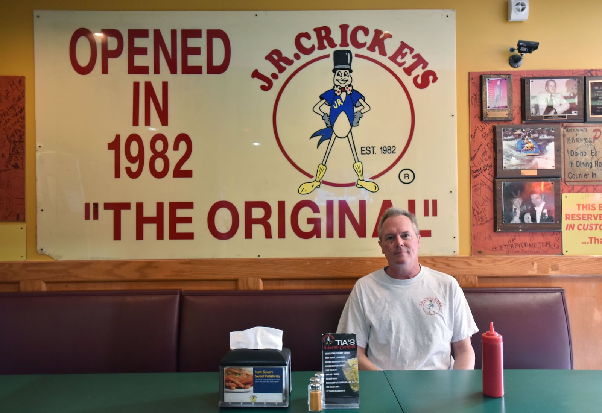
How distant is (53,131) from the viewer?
2.61 meters

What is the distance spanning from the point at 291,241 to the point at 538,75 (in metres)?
1.76

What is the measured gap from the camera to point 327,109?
262cm

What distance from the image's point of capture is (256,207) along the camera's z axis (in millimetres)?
2619

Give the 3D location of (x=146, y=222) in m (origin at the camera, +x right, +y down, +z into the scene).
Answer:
(-0.90, 0.10, 2.60)

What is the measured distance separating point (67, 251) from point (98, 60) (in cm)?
113

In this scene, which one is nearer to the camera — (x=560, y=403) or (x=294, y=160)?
(x=560, y=403)

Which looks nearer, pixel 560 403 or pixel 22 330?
pixel 560 403

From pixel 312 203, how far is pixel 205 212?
0.63m

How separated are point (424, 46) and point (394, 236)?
4.03 ft

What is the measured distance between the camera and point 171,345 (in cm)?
233

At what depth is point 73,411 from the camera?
4.25 feet

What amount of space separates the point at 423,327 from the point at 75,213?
203cm

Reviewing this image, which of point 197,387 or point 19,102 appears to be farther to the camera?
point 19,102

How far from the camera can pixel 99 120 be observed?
8.57ft

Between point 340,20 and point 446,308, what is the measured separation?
1.73 meters

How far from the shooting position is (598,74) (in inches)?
103

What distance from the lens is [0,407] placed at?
1.33m

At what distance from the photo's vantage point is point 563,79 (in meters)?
2.62

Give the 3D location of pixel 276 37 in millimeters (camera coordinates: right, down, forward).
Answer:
(-146, -1000, 2633)

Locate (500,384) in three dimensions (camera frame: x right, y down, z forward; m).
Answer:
(0.60, 0.53, 1.33)
